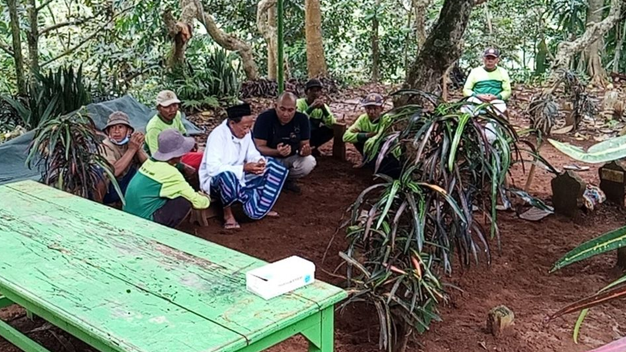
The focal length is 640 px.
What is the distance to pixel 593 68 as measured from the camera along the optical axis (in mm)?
8836

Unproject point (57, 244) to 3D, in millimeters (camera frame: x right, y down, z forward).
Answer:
(-885, 237, 2202)

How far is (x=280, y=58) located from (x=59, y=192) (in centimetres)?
353

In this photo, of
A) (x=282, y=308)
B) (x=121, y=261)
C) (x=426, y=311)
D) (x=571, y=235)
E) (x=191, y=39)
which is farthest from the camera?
(x=191, y=39)

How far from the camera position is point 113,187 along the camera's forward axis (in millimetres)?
3738

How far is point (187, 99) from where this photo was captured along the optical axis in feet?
24.0

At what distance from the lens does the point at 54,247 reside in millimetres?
2173

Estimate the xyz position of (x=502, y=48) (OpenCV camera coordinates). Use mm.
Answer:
(3017, -2028, 10340)

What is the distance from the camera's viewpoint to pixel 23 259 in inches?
81.4

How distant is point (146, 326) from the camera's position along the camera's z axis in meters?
1.61

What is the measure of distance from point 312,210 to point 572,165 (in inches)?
96.7

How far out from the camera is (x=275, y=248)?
370cm

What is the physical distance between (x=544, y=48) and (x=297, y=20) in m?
3.83

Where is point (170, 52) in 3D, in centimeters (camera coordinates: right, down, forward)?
(-169, -148, 764)

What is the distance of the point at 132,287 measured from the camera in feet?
6.07

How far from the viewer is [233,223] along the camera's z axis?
4005mm

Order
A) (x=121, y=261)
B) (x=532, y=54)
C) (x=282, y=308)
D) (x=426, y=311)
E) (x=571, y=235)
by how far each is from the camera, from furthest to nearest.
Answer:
(x=532, y=54) → (x=571, y=235) → (x=426, y=311) → (x=121, y=261) → (x=282, y=308)

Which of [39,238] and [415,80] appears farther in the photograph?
[415,80]

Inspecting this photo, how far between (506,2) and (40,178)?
334 inches

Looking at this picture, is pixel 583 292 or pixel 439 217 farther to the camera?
pixel 583 292

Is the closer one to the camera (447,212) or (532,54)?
(447,212)

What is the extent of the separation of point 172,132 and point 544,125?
388 centimetres

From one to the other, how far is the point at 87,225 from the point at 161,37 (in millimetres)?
6070
